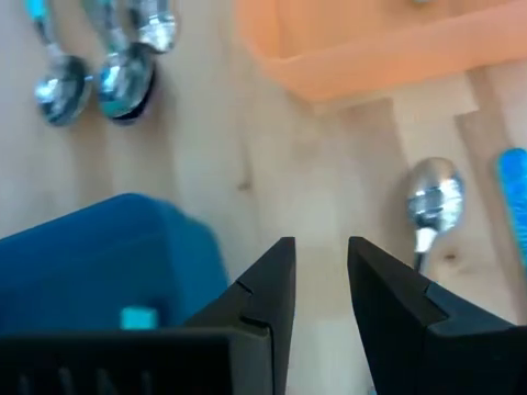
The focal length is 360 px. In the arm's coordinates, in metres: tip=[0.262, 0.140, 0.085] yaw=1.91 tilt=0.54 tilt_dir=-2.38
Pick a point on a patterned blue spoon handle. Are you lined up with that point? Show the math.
Patterned blue spoon handle: pixel (520, 160)
Going straight down, the gripper lands at: (355, 249)
Offset right in the image ≈ 0.086 m
Offset up in the image ≈ 0.046 m
Image right, in the arm's axes = (cos(yaw), sin(yaw)) = (cos(1.91), sin(1.91)) = (-0.333, 0.943)
Image up, in the arm's axes = (-sin(yaw), cos(yaw)) = (-0.943, -0.333)
Move = offset right × image right + offset up × image up = 0.086 × (-0.333, 0.943) + 0.046 × (-0.943, -0.333) = (-0.072, 0.066) m
New position = tip + move = (0.262, 0.140) + (-0.072, 0.066) = (0.190, 0.206) m
Distance to move = √((-0.072)² + 0.066²) = 0.098 m
Lined up (within 0.02 m)? 0.098 ≥ 0.02, so no
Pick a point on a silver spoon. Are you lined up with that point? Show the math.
Silver spoon: pixel (435, 199)
Going straight down, the gripper lands at: (355, 249)
Offset right in the image ≈ 0.042 m
Offset up in the image ≈ 0.026 m
Image right, in the arm's axes = (cos(yaw), sin(yaw)) = (cos(1.91), sin(1.91)) = (-0.333, 0.943)
Image up, in the arm's axes = (-sin(yaw), cos(yaw)) = (-0.943, -0.333)
Move = offset right × image right + offset up × image up = 0.042 × (-0.333, 0.943) + 0.026 × (-0.943, -0.333) = (-0.039, 0.031) m
New position = tip + move = (0.262, 0.140) + (-0.039, 0.031) = (0.223, 0.171) m
Distance to move = √((-0.039)² + 0.031²) = 0.050 m
Lined up (within 0.02 m)? 0.050 ≥ 0.02, so no
